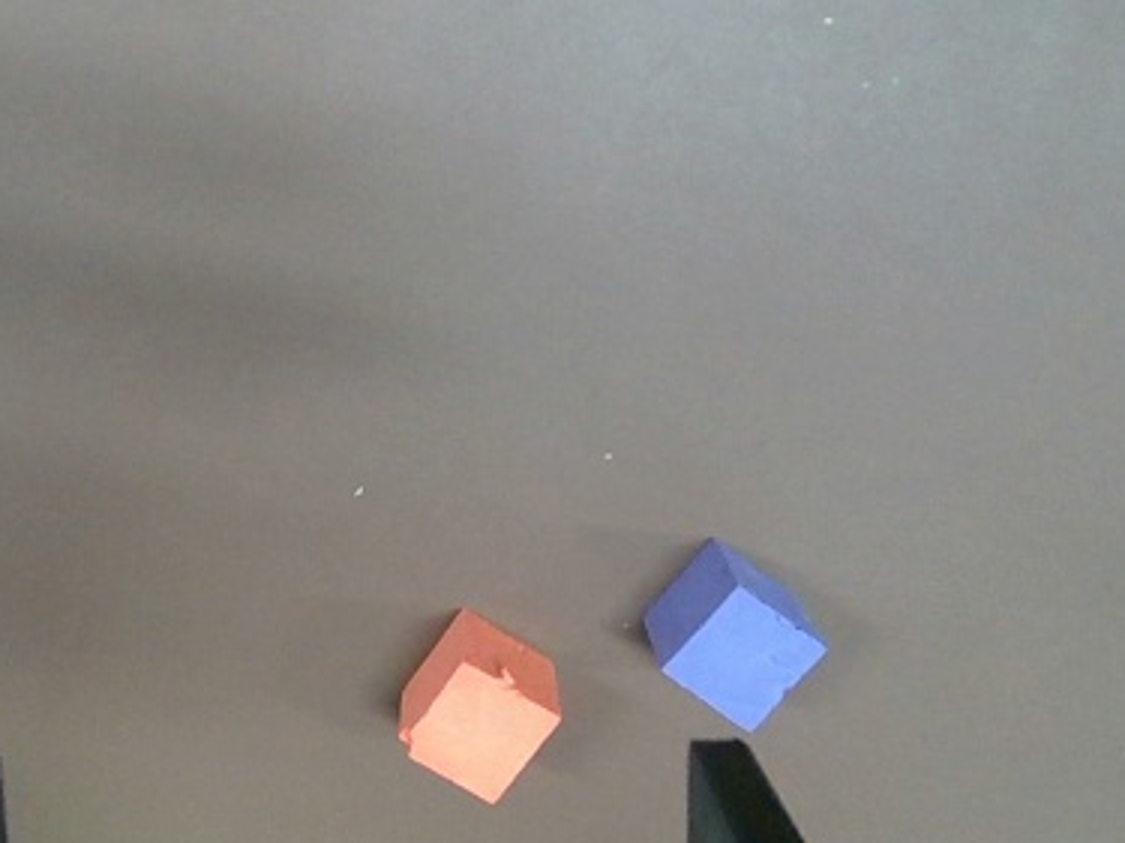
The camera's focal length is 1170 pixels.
> How broad is the orange block seen at (x=484, y=691) (cm)?
roughly 7.2 cm
> Looking at this photo, what's the depth of the orange block seen at (x=484, y=691) (cm)?
57.5 cm from the camera.
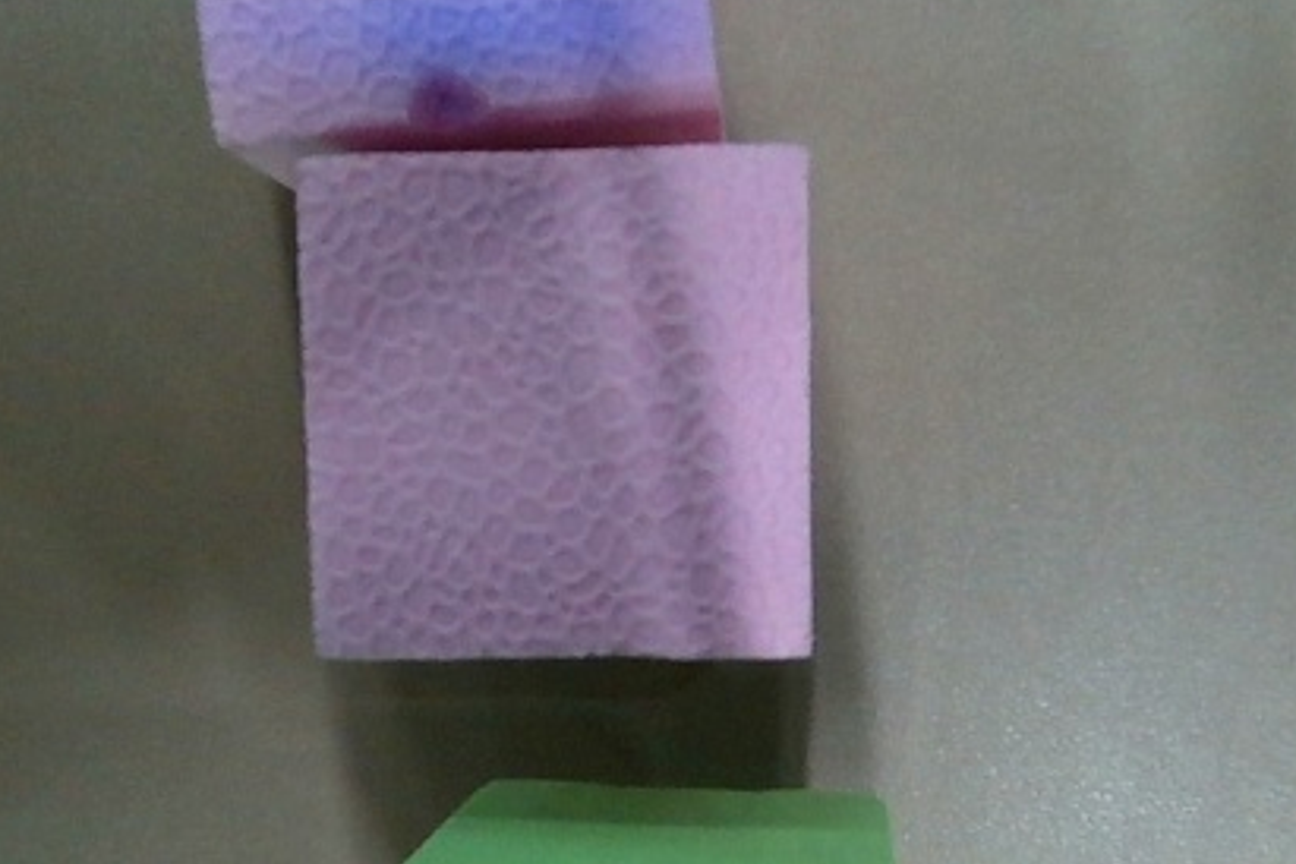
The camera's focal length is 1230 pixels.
> How broad is the pink block seen at (x=559, y=342) (cm)?
roughly 6.2 cm
> Looking at this photo, what's the depth of the pink block seen at (x=559, y=342) (cm)?
15.0 cm from the camera.
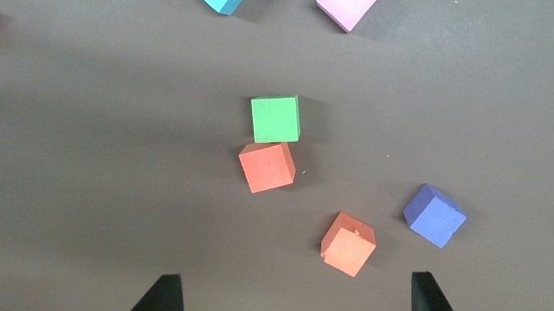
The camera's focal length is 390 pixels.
> How broad is the green block seen at (x=275, y=114) (cm)?
roughly 6.1 cm
> Looking at this photo, what's the depth of the orange block seen at (x=349, y=245) (cm)?
56.5 cm from the camera.
